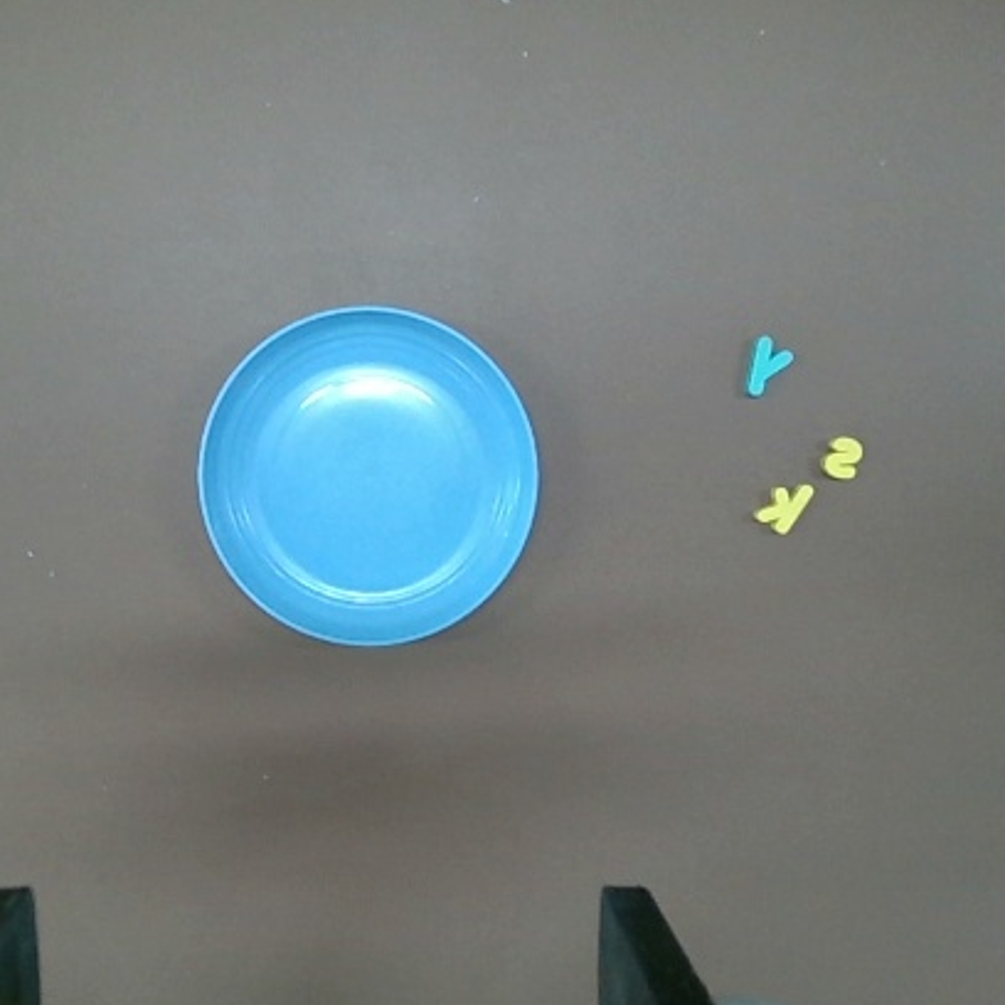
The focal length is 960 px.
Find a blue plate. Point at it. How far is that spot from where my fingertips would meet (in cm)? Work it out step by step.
Where the fingertips would meet: at (322, 908), depth ≈ 16.4 cm
Blue plate: at (365, 452), depth ≈ 57.0 cm
Ahead = object depth - fingertip depth = 57.0 - 16.4 = 40.6 cm
Right of the fingertips ≈ 0.1 cm
Down from the fingertips ≈ -11.9 cm
Total distance = √(ahead² + right² + down²) = √(40.6² + 0.1² + (-11.9)²) = 42.3 cm
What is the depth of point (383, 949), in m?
0.625
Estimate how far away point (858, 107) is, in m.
0.546
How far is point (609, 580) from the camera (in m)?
0.588
